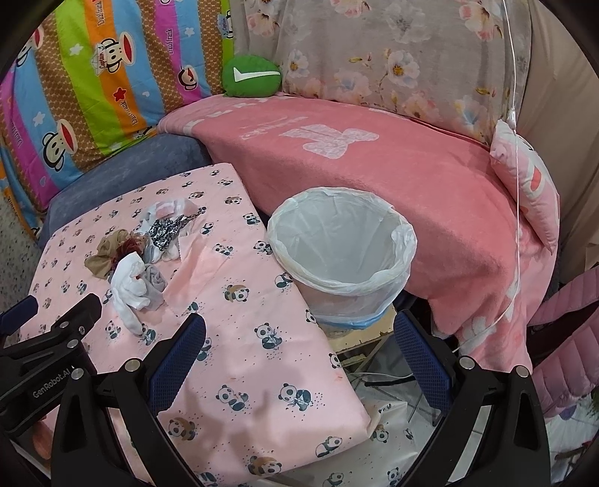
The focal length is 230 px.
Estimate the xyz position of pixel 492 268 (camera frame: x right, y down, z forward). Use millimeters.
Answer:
(361, 30, 326)

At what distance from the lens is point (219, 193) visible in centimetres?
47.6

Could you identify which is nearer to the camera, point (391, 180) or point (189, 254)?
point (189, 254)

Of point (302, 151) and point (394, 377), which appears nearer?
point (302, 151)

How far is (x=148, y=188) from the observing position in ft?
1.669

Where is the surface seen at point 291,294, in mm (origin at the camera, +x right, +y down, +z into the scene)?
(-13, 56, 306)

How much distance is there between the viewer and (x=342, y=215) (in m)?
0.492

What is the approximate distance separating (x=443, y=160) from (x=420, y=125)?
1.127 feet

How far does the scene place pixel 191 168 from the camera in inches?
31.95

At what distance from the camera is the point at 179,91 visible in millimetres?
854

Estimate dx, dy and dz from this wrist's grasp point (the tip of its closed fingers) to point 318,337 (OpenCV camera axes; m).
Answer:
(0.020, 0.067, 0.138)

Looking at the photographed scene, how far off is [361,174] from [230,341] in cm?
40.4

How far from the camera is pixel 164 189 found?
1.637 feet

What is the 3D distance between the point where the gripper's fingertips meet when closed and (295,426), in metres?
0.158

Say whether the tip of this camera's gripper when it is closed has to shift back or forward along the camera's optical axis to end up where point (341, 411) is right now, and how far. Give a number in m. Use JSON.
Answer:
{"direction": "forward", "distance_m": 0.075}

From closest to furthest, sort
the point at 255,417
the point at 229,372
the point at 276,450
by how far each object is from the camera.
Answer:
the point at 276,450
the point at 255,417
the point at 229,372

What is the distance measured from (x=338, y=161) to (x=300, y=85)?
896 mm

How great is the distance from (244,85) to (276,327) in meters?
1.302

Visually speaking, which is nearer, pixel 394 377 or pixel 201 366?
pixel 201 366

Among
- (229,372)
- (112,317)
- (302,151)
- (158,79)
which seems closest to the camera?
(229,372)

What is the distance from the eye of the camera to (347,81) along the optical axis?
87.6 centimetres

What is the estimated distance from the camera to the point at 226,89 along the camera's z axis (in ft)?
3.463

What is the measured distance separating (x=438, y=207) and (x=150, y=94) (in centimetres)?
123.1

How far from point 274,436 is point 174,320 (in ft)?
0.646

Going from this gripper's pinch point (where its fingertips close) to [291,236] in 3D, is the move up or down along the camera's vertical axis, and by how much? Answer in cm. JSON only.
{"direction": "up", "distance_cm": 6.8}

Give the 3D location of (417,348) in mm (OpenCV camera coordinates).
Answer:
(50, 41, 83)

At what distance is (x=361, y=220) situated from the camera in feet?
1.570
